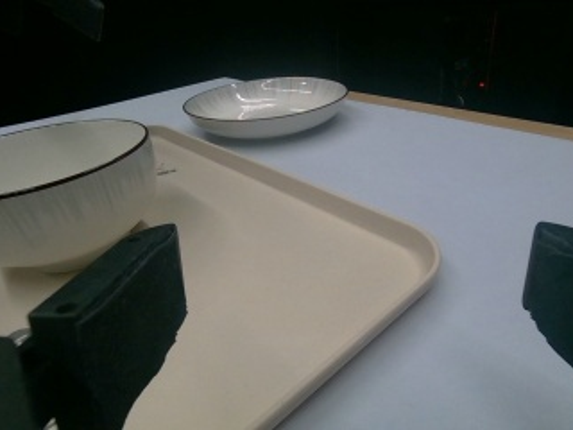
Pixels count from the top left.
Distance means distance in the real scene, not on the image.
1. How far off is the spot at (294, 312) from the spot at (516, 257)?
Approximately 12.2 cm
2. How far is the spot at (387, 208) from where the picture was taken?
Approximately 25.8 cm
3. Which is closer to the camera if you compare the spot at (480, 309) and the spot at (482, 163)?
The spot at (480, 309)
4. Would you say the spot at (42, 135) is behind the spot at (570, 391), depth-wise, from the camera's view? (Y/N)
Y
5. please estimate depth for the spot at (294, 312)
Approximately 18.4 cm
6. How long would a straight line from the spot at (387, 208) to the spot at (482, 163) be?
Approximately 10.6 cm
